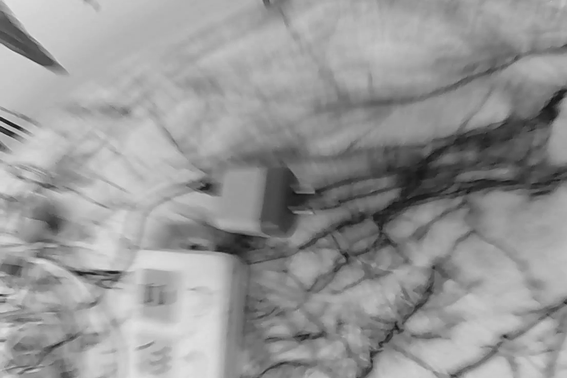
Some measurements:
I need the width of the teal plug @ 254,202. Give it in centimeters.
about 5.0 cm

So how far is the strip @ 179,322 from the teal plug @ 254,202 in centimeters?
about 8.8 cm

